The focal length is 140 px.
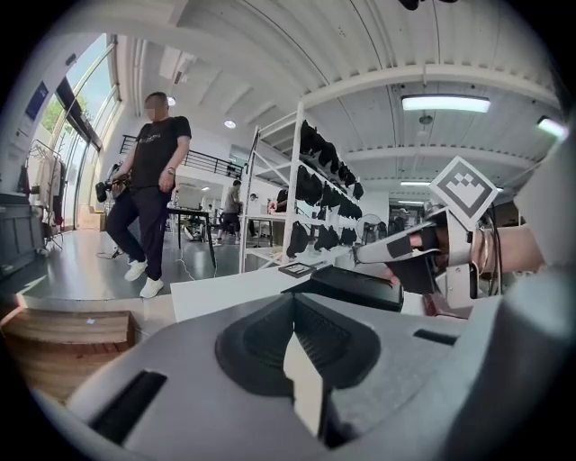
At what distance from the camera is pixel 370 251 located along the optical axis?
0.535ft

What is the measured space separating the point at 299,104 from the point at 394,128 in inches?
84.13

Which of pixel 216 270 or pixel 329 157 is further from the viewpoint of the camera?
pixel 216 270

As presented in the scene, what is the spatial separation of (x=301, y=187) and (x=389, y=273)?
82.7 centimetres

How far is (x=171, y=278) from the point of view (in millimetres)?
1089

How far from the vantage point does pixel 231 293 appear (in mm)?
353

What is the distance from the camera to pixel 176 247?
2124mm

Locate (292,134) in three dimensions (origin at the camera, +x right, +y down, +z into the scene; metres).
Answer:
(0.023, -0.899, 1.164)

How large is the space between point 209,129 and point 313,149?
241.10 inches

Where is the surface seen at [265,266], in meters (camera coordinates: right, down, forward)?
(-0.189, 0.307, 1.050)

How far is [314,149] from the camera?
1.05 meters

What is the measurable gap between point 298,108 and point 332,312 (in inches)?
52.40

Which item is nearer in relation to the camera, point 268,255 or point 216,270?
point 268,255

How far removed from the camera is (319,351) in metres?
0.07

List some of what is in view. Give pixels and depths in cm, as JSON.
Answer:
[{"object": "box", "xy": [356, 284], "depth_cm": 33.4}]

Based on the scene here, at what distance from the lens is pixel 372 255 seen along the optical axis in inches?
6.34

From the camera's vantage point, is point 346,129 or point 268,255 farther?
point 346,129

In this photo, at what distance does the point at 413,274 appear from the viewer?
5.49 inches
